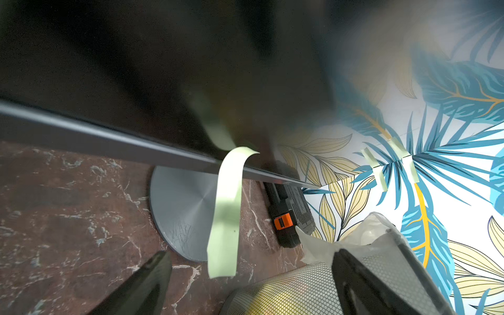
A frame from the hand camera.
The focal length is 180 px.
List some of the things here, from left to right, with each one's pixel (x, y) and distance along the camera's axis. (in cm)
- pale green paper strip: [222, 248]; 9.5 cm
- black plastic case: [283, 199]; 56.8 cm
- metal mesh basket: [311, 289]; 21.6 cm
- white plastic bag: [373, 229]; 22.7 cm

